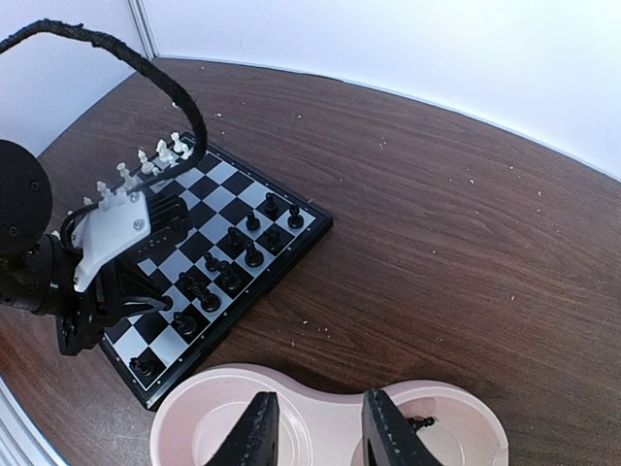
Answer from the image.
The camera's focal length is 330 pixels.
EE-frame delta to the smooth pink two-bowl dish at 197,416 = left: 4.1 inches, down: 6.2 inches and forward: 3.7 inches
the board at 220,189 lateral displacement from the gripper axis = left: 4.7 inches
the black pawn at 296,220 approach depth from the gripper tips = 10.7 inches
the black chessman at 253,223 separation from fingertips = 11.1 inches
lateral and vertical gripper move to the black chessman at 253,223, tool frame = left: 2.8 inches and down: 1.9 inches
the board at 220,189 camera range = 15.6 inches
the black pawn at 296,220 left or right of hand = left
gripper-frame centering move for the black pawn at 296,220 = left: 0.9 inches and down: 1.9 inches
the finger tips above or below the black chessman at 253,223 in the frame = below
